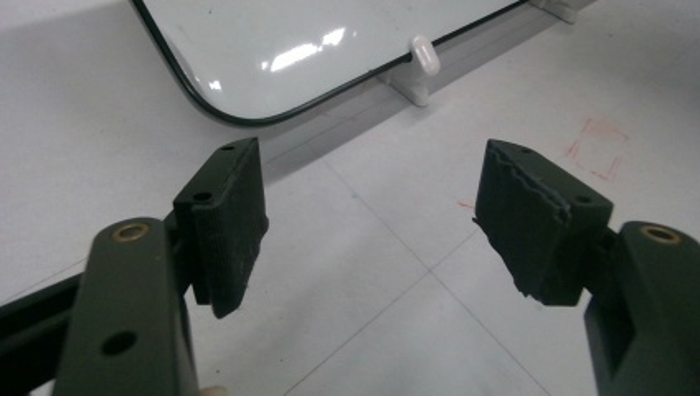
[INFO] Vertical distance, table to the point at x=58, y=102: 0 millimetres
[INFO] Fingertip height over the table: 58 millimetres
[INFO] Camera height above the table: 143 millimetres
